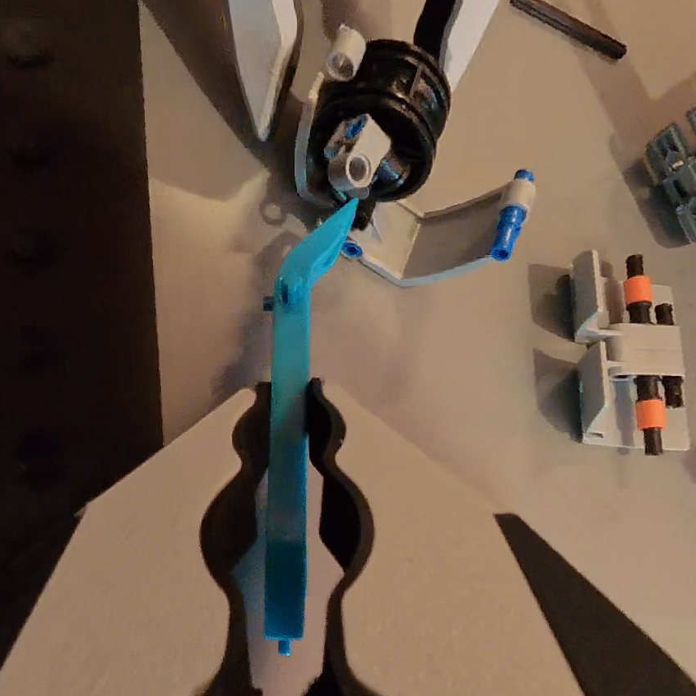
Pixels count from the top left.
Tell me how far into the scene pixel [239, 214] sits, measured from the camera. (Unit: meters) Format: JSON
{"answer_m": 0.178}
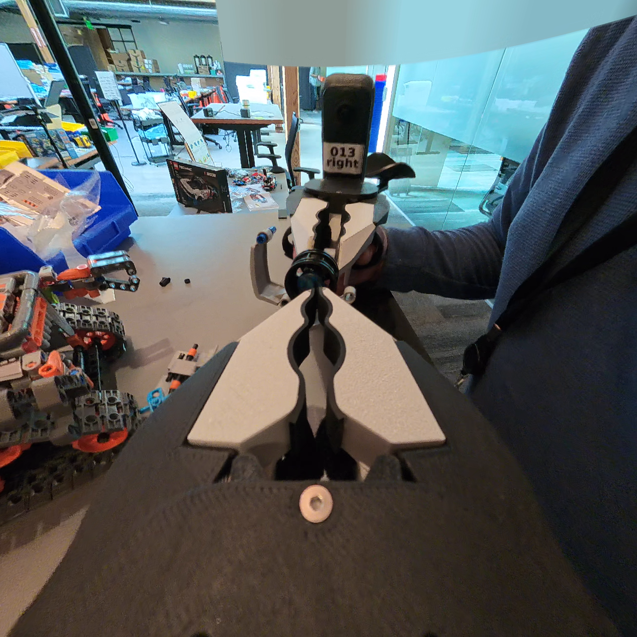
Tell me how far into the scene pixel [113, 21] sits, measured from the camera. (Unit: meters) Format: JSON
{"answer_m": 4.883}
